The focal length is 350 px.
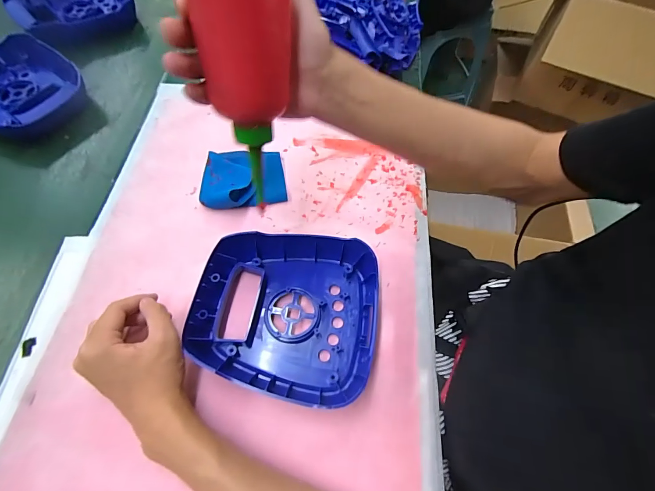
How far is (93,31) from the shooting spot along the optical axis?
572mm

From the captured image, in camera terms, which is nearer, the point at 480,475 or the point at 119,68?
the point at 480,475

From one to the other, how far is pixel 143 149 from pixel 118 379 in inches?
12.33

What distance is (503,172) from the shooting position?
13.36 inches

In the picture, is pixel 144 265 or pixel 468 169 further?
pixel 144 265

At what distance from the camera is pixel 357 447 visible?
1.030ft

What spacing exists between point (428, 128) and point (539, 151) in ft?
0.360

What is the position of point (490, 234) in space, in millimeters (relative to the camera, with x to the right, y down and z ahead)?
(490, -32, 1053)

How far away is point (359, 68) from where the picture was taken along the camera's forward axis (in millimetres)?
285

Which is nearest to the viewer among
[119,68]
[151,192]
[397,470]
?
[397,470]

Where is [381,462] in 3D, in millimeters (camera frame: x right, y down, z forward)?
(48, 191, 308)

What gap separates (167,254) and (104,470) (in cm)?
21.2

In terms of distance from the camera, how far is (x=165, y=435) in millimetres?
277

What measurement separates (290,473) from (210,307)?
6.55 inches

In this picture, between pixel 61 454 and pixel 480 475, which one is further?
pixel 61 454

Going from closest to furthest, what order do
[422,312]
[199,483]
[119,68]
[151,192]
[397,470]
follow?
[199,483], [397,470], [422,312], [151,192], [119,68]

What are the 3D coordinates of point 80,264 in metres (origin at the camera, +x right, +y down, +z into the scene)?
(-0.276, 0.021, 0.391)

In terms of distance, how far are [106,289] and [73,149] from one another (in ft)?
0.796

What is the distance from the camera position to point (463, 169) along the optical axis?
338mm

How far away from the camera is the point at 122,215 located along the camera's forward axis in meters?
0.426

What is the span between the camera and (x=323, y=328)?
36.2 centimetres

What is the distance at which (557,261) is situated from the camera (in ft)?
1.358

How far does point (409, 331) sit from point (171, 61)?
0.310 metres
